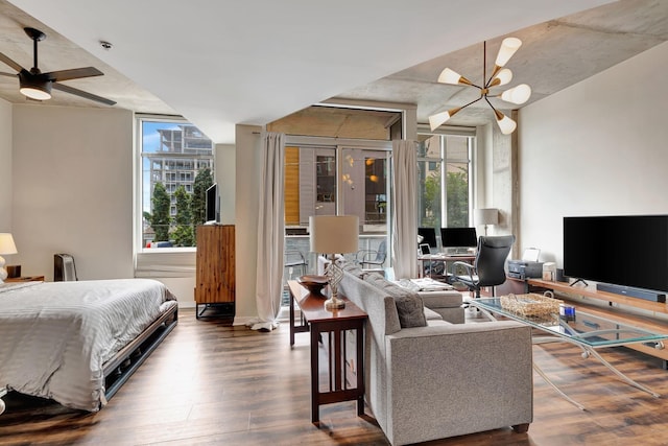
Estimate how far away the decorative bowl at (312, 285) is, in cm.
296.3
